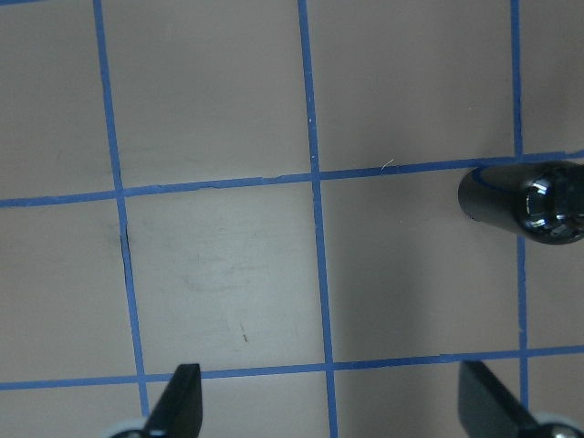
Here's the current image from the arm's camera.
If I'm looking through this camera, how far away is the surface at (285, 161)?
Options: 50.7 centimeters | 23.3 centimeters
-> 50.7 centimeters
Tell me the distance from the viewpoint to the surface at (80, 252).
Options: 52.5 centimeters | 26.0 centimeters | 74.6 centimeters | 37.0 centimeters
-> 52.5 centimeters
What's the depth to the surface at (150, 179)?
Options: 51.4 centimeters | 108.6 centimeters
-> 51.4 centimeters
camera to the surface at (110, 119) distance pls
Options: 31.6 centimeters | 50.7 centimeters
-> 50.7 centimeters
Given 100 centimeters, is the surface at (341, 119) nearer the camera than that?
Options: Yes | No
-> Yes
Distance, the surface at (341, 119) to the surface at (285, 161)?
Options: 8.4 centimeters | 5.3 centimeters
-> 8.4 centimeters
